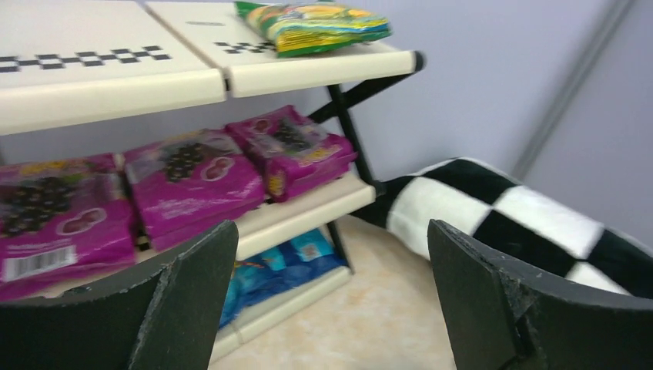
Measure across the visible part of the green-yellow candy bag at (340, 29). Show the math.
True size ~ 14.2 cm
Edge pixels: (255, 29), (390, 29)
Size in the image = 390 - 255 = 135 px
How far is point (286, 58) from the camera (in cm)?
30.6
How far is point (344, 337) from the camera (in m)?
0.559
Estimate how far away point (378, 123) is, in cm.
75.0
